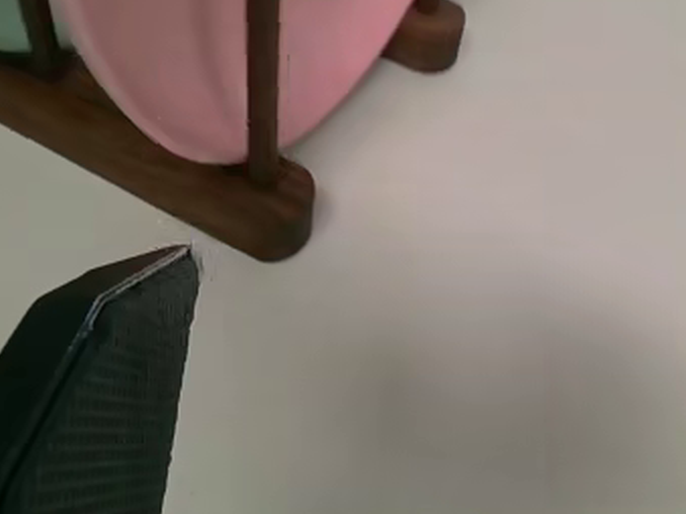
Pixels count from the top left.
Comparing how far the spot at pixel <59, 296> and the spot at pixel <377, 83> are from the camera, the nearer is the spot at pixel <59, 296>.
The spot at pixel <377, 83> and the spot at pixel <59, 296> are 22.5 cm apart.
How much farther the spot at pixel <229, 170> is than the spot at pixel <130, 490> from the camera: 14.8 cm.
